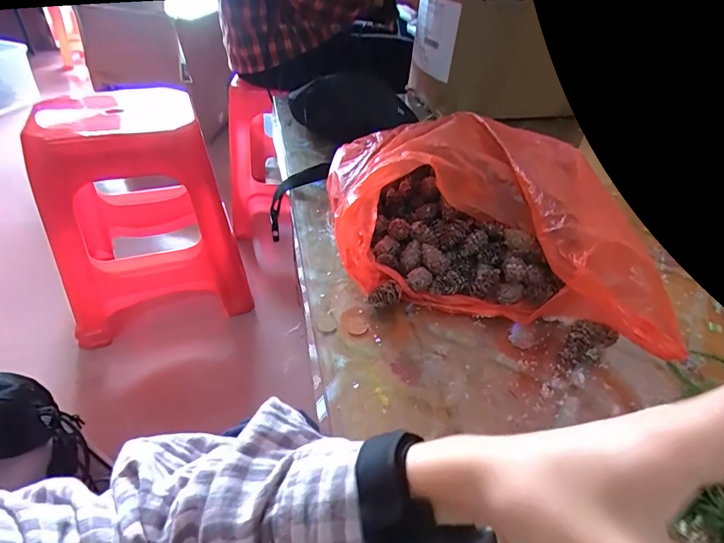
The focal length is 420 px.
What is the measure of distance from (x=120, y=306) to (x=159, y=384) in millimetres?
208

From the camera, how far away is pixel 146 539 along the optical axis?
0.680 ft

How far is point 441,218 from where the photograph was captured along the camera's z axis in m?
0.465

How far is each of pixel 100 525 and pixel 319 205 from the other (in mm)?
420

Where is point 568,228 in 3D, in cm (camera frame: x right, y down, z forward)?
(18.6, -3.9, 37.7)

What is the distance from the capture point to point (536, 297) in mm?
414

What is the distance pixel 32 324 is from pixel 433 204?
170.7 centimetres

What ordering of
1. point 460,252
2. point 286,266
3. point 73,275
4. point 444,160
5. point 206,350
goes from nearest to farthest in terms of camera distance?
1. point 444,160
2. point 460,252
3. point 73,275
4. point 206,350
5. point 286,266

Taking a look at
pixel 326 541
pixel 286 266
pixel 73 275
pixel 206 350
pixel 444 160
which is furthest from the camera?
pixel 286 266

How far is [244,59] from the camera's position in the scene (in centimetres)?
112.8

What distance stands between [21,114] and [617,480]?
9.318ft

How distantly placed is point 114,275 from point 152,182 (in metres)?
0.305

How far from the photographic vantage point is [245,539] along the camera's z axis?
19.3cm

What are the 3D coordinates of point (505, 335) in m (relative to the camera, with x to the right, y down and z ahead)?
(0.137, 0.061, 0.399)

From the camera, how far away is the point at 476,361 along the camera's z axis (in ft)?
1.215

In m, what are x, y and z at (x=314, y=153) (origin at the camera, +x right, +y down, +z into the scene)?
(-0.079, -0.196, 0.695)

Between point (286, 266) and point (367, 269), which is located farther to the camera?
point (286, 266)

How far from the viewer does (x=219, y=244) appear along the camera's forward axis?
1.029 meters

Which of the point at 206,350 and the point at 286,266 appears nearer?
the point at 206,350

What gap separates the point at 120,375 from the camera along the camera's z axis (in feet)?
3.210

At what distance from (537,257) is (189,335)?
35.19 inches

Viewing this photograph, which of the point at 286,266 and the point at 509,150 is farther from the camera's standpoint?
the point at 286,266

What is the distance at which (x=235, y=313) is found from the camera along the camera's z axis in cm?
109.4
